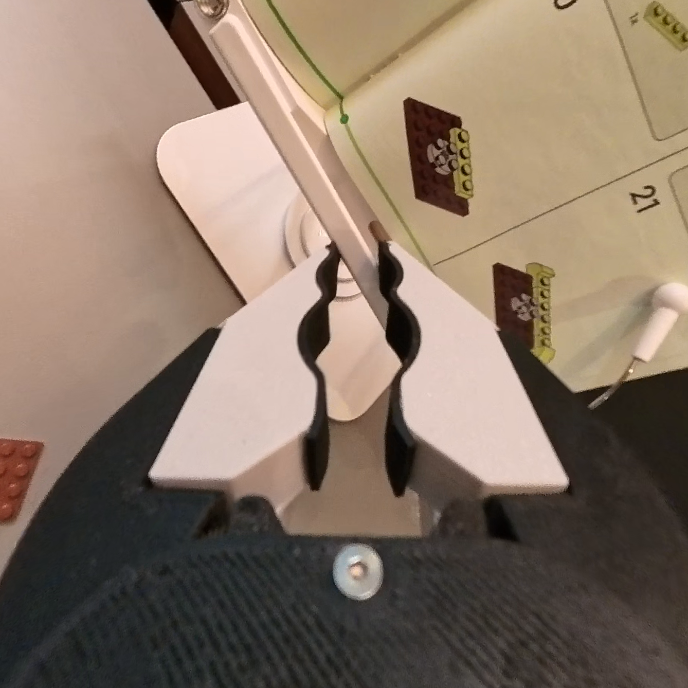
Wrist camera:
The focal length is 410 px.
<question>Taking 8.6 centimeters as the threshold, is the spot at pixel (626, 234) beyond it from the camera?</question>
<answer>yes</answer>
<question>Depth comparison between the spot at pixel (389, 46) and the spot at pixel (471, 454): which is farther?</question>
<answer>The more distant is the spot at pixel (389, 46).</answer>
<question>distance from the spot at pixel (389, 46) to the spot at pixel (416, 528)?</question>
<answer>Roughly 31.7 centimeters.</answer>
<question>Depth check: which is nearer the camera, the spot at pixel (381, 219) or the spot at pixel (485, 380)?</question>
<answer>I'd say the spot at pixel (485, 380).</answer>
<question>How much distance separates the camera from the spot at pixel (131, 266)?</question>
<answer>Close to 22.9 centimeters.</answer>
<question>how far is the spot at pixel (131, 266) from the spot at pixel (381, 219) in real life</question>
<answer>My estimate is 15.8 centimeters.</answer>
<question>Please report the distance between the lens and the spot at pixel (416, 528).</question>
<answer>About 33.3 centimeters.</answer>
